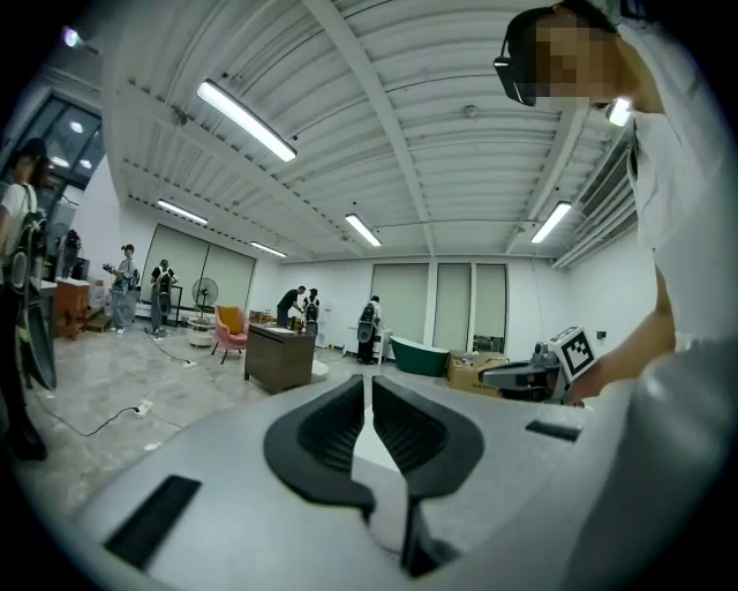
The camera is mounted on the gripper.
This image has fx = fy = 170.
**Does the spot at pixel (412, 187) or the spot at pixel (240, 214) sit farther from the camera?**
the spot at pixel (240, 214)

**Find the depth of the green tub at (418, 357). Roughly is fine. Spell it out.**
three hundred thirty-nine centimetres

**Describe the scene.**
A fisheye view shows a large white room with a ribbed ceiling, bright strip lights and a shiny tiled floor. Several people, some wearing backpack-like gear, stand around the room among furniture and boxes. In the foreground are dark gripper jaws with a pale, flat-ended utensil between them, and a person in a white top is close by on the right.

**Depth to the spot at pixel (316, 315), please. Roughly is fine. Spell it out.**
four hundred forty-three centimetres

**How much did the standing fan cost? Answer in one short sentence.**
I can't tell the fan's price from the photo.

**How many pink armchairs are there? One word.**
One

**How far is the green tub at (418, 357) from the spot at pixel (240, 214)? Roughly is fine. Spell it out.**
five hundred seven centimetres

